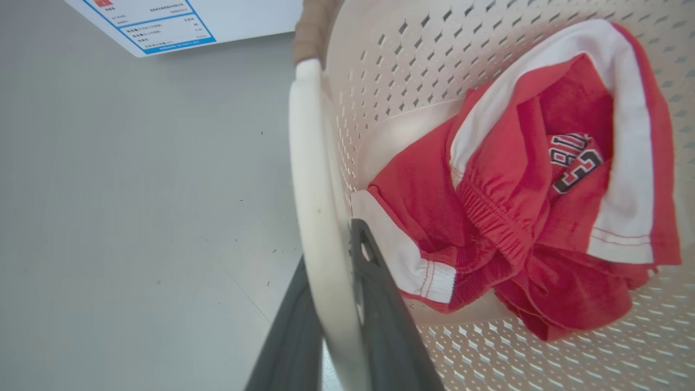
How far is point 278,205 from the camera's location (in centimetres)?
22.5

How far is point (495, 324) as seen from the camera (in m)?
0.20

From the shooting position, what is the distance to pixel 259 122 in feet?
0.74

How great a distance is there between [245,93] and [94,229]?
0.18 meters

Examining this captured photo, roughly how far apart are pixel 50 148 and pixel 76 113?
0.04m

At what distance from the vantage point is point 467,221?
0.18 m

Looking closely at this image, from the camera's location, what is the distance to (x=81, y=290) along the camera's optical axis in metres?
0.22

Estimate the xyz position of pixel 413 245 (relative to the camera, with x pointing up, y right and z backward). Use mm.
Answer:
(-35, 40, -155)

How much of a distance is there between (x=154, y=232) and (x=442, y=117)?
0.26 metres

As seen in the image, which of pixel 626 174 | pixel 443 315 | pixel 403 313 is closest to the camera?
pixel 403 313

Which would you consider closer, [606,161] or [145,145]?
[606,161]

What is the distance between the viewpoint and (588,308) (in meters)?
0.17

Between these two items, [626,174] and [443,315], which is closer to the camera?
[626,174]

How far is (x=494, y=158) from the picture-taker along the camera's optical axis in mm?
147

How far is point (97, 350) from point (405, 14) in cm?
34.5

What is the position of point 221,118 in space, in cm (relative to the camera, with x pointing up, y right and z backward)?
(5.9, -10.7, -22.6)

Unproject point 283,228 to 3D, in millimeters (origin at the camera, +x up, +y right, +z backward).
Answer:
(-35, -53, -224)

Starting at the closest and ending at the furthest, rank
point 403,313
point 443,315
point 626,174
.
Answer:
point 403,313 → point 626,174 → point 443,315

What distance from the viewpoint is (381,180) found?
0.632ft

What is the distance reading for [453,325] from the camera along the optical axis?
199 millimetres

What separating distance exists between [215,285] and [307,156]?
0.675 ft

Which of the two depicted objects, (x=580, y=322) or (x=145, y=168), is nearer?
(x=580, y=322)

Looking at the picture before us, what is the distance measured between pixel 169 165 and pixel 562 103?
305mm
